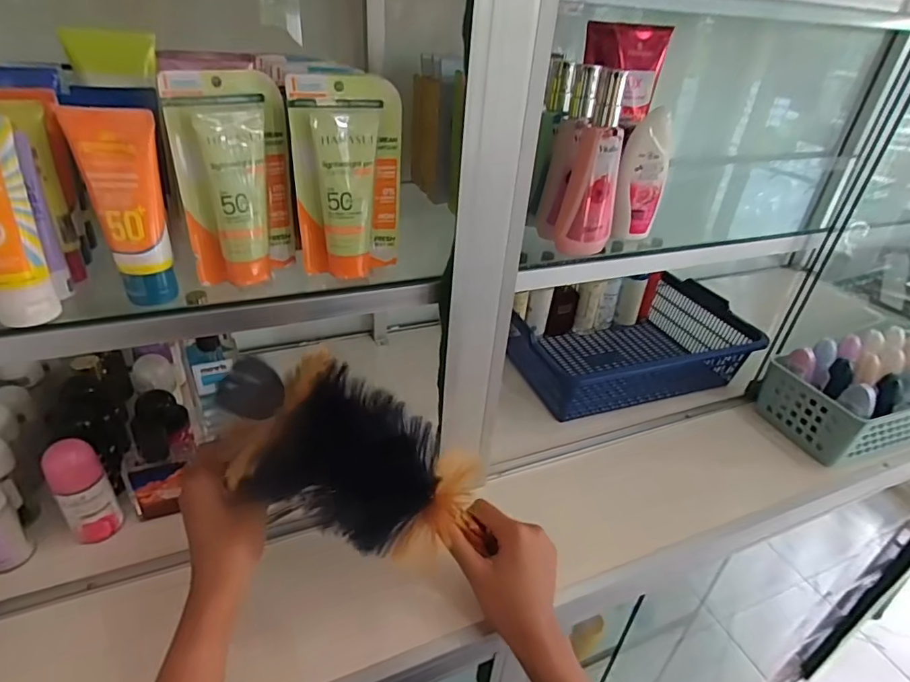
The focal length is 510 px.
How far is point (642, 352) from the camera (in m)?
0.706
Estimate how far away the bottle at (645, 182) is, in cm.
50.4
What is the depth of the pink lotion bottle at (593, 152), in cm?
46.5
